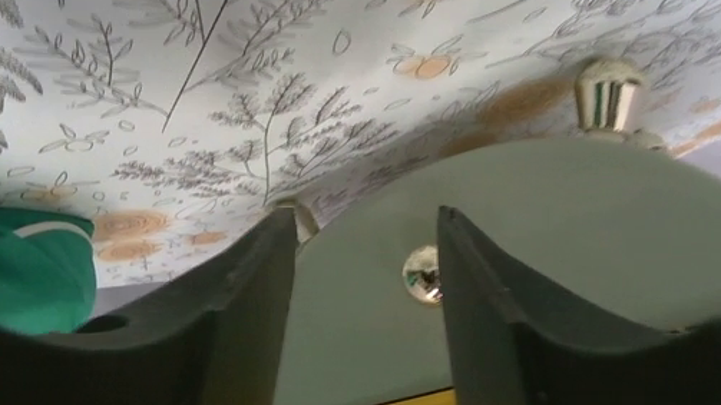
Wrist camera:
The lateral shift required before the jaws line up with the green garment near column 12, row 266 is 11.4 centimeters left.
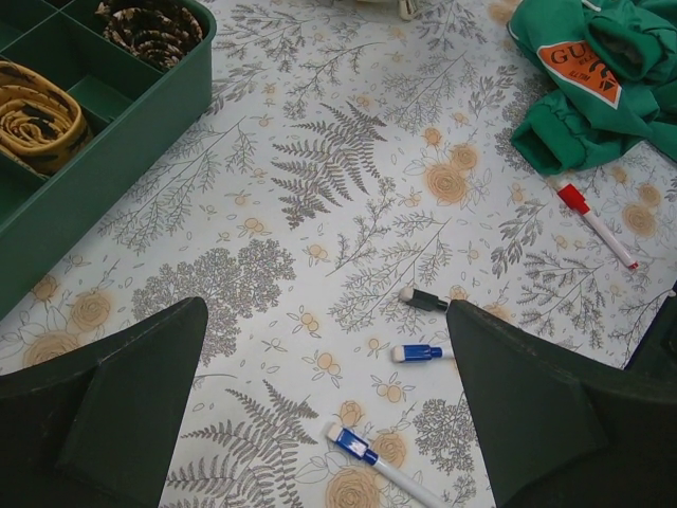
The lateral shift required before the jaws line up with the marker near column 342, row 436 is 1.0 centimeters right.
